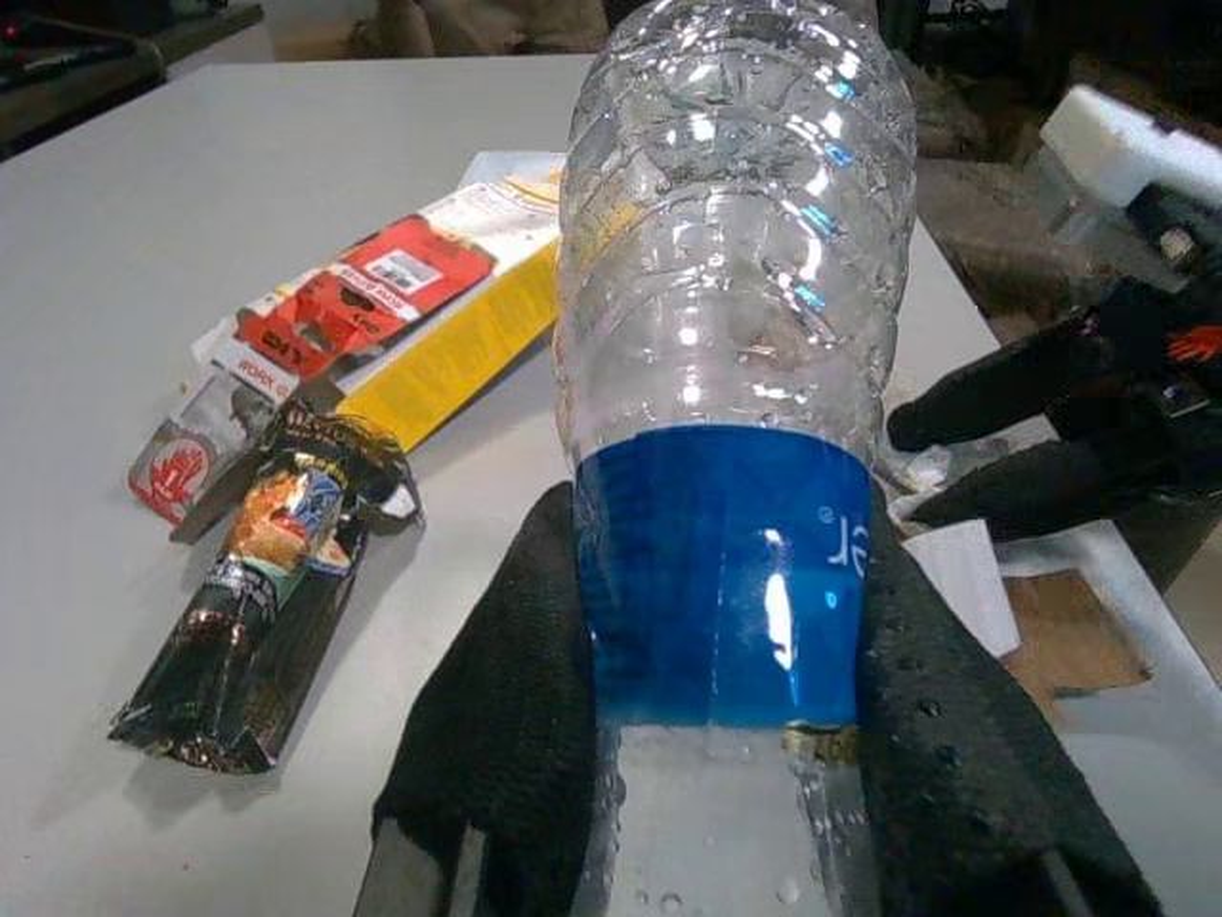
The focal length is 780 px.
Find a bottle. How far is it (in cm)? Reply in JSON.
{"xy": [736, 195], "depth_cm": 8.7}
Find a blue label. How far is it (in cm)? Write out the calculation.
Position in the image: (722, 535)
Edges: (722, 426), (722, 723)
Apparent size = 723 - 426 = 297 px
True size ≈ 2.4 cm
Depth = focal length · true size / apparent size = 780 · 2.4 / 297 = 6.3 cm
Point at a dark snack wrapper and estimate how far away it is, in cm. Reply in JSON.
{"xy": [218, 698], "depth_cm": 19.4}
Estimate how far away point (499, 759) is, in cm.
5.8
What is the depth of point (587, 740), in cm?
6.2
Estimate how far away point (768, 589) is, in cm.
6.2
